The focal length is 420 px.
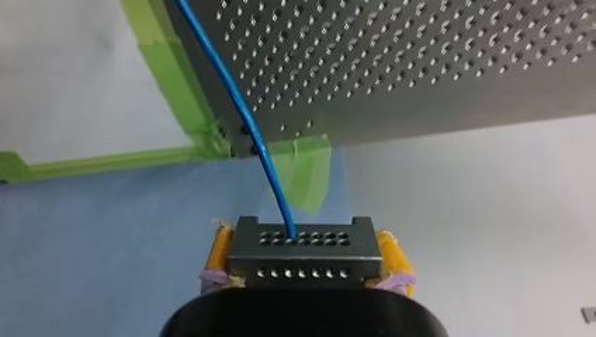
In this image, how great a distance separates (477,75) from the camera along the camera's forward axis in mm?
397

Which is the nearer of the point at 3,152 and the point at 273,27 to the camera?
the point at 273,27

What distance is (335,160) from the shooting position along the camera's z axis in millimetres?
642

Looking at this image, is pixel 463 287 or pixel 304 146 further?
pixel 463 287

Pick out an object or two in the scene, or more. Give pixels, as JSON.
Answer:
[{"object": "blue cable", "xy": [238, 96]}, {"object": "connector", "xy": [302, 239]}]

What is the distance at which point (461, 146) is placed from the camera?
0.78 metres

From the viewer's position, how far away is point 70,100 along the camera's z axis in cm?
47.0

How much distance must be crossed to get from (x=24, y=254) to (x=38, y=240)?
36 millimetres

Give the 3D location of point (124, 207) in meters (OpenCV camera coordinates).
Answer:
(-0.267, 0.041, 0.645)

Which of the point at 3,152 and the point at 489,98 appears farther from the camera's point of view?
the point at 3,152

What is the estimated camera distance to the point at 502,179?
2.521 feet

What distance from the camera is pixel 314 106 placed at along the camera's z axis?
1.435ft

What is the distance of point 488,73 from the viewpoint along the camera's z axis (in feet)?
1.29

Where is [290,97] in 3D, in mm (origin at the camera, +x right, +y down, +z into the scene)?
(-10, -85, 433)

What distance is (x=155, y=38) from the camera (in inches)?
15.74

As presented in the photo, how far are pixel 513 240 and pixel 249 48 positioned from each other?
631 mm

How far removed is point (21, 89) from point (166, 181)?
0.731 ft

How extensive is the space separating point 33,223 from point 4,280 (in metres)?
0.12
